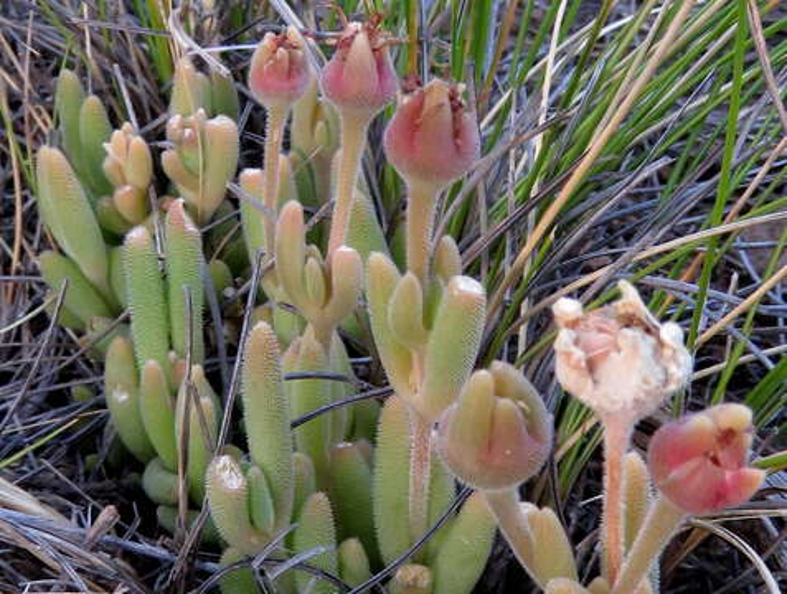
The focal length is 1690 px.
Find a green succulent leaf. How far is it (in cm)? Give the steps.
Location: (268, 418)
Endpoints: (258, 322), (282, 527)
Size in pixels = sqrt((282 - 258)**2 + (527 - 322)**2) = 206 px
Actual size ~ 2.2 cm
Distance = focal length * actual size / size in pixels = 1690 * 2.2 / 206 = 18.0 cm
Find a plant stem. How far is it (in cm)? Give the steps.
Location: (614, 492)
Endpoints: (611, 583), (616, 418)
Size in pixels = sqrt((616 - 611)**2 + (583 - 418)**2) = 165 px
Actual size ~ 1.5 cm
Distance = focal length * actual size / size in pixels = 1690 * 1.5 / 165 = 15.4 cm
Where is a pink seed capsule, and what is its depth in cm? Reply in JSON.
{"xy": [705, 459], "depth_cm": 14.0}
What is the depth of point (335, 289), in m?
0.19
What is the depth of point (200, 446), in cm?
19.9
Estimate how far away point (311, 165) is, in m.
0.24
